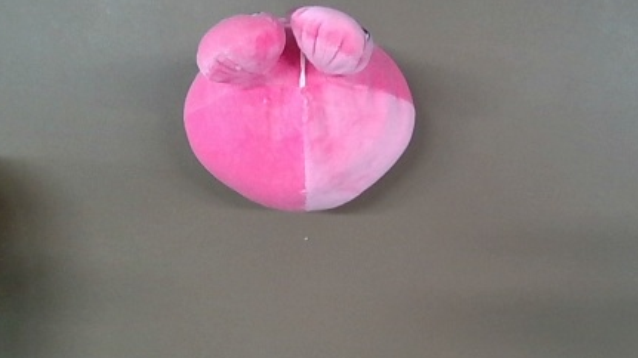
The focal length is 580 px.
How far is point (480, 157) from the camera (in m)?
0.553
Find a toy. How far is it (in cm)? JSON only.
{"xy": [299, 108], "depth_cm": 40.2}
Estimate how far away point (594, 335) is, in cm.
59.0
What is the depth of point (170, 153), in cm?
55.0
